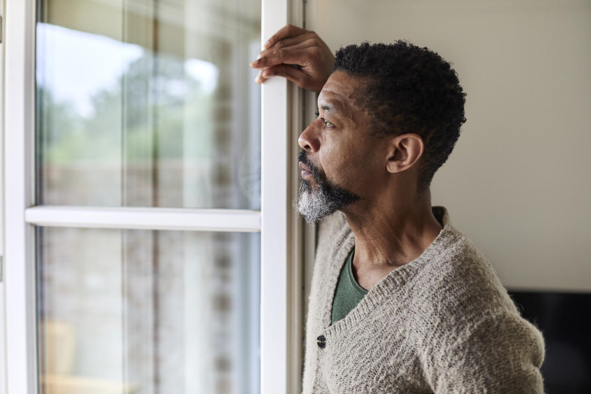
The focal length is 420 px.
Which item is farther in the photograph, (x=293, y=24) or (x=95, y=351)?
(x=95, y=351)

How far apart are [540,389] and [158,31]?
1198 millimetres

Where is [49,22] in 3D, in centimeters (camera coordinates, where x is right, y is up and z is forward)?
(-73, 52, 125)

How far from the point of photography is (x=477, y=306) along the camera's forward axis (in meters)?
0.69

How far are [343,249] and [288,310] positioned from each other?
0.22 metres

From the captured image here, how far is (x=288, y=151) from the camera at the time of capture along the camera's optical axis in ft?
3.42

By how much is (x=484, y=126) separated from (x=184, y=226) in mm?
864

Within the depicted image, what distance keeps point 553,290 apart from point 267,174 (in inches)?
33.8

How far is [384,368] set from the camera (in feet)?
2.50

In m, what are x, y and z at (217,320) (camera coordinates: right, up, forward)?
(-0.22, -0.34, 1.17)

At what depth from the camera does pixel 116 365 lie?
1.25 m

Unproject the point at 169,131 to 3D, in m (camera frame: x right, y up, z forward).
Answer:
(-0.35, 0.18, 1.18)

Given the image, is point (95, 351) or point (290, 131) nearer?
point (290, 131)

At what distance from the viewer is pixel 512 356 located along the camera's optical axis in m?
0.67

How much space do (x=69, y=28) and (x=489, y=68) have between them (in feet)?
3.97

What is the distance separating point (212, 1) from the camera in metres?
1.13

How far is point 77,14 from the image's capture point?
1.24m

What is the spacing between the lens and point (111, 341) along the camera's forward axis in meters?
1.26

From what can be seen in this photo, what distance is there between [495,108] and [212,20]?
807 mm

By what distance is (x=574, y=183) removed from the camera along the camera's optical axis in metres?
1.15

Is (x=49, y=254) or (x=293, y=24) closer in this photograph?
(x=293, y=24)
